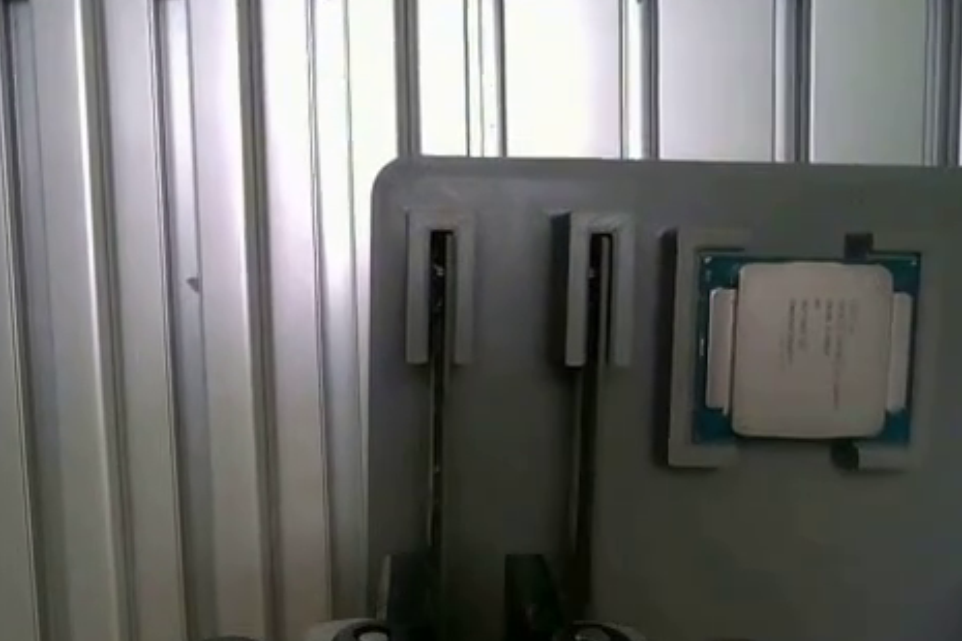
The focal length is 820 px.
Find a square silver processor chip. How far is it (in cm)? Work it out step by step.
Pixel: (809, 319)
Edge pixels: (808, 437), (814, 263)
Size in the image = √((814 - 808)² + (437 - 263)²) = 174 px
Physical size ≈ 4.2 cm
Distance = focal length · physical size / size in the image = 820 · 4.2 / 174 = 19.8 cm
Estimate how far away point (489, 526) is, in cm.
21.0
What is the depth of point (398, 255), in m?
0.203
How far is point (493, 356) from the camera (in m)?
0.207
